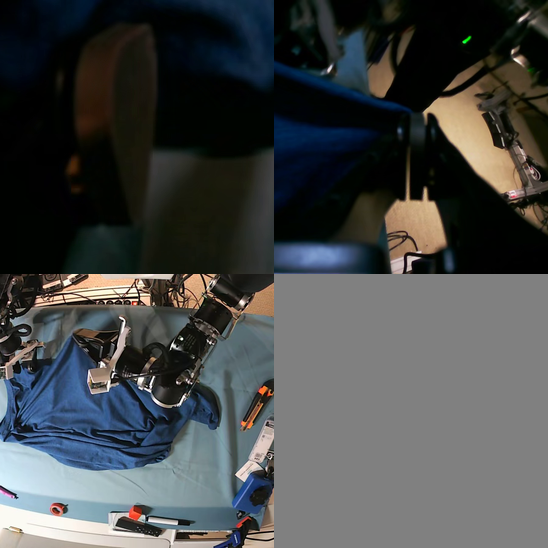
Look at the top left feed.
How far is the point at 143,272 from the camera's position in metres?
0.14

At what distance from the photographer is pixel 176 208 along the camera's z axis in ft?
0.46

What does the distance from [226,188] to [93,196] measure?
0.06 m

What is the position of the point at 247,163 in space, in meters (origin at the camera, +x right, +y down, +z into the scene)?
(0.033, 0.008, 0.136)

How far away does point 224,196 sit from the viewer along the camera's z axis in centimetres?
13.8

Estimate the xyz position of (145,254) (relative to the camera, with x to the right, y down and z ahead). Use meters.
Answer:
(0.003, 0.033, 0.141)

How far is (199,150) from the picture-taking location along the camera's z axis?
0.14 m

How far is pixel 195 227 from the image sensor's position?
0.14 m

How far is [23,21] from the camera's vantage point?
0.12m

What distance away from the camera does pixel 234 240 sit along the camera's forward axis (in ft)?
0.45

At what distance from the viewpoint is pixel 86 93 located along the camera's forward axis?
0.271 ft

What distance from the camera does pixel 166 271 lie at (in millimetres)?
140

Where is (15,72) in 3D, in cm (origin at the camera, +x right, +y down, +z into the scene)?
(-2.9, -1.6, 12.3)
